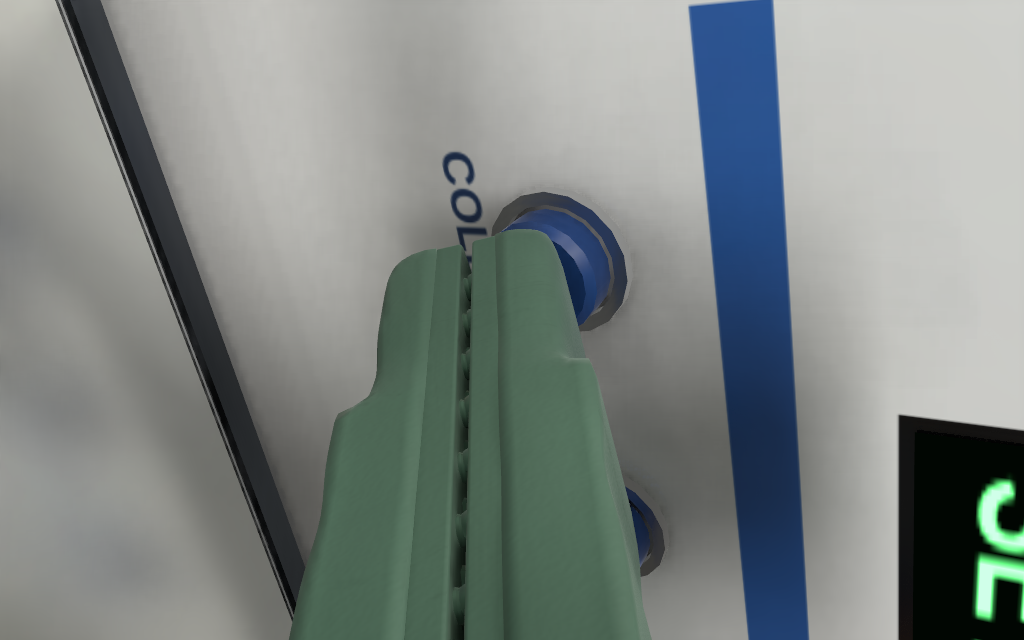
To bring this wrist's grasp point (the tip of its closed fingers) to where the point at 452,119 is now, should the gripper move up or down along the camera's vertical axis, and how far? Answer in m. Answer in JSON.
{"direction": "up", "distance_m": 0.018}

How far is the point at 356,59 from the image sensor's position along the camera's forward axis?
14.3 cm

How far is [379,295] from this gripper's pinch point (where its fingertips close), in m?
0.029

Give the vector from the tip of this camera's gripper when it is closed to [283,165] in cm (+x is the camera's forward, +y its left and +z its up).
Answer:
(1.6, 3.6, 1.5)

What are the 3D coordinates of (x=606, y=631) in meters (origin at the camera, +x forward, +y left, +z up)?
(0.067, -0.007, -0.022)

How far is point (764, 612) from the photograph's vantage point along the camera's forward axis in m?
0.155

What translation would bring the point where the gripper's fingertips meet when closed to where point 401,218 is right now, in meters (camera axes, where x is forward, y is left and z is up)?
(0.008, 0.014, 0.005)

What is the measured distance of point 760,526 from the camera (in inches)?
5.78

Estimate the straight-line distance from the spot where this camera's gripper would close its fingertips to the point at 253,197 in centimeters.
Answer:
5.1

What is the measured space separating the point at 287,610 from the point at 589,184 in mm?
133

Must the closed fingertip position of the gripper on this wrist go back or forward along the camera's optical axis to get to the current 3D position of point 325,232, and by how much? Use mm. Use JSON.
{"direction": "forward", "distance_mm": 19}

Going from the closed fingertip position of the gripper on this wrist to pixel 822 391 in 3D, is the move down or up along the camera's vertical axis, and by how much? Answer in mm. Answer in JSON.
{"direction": "down", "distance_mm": 22}

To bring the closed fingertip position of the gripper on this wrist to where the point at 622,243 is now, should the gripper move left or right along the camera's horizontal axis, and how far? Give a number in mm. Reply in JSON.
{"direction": "right", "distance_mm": 20}

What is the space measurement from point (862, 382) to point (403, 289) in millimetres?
63

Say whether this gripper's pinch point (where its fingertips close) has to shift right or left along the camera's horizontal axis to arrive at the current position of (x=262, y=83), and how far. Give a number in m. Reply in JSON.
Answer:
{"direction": "left", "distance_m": 0.038}

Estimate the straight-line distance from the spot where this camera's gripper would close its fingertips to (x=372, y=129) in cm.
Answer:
2.6

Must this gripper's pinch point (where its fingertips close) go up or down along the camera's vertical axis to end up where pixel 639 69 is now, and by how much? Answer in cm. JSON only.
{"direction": "up", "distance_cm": 2.0}

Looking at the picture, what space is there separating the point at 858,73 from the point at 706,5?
0.020 meters

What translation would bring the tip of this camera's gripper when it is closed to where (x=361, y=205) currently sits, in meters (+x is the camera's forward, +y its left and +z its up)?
(0.012, 0.022, 0.007)

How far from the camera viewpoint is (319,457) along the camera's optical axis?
0.651ft
